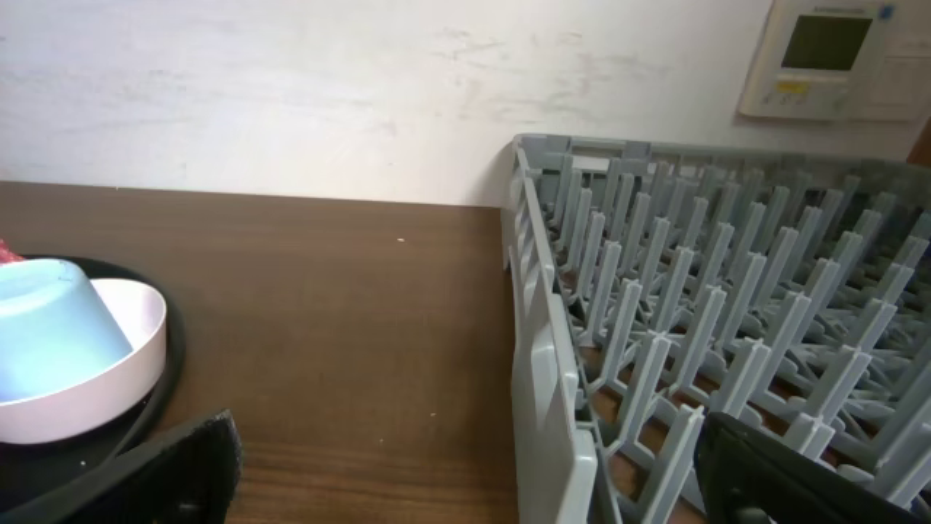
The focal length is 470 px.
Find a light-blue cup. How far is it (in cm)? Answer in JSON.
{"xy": [63, 339], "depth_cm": 26.5}
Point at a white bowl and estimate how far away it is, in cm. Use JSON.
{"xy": [50, 417], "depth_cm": 26.0}
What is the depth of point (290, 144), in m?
0.58
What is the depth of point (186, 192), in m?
0.61
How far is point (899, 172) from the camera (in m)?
0.50
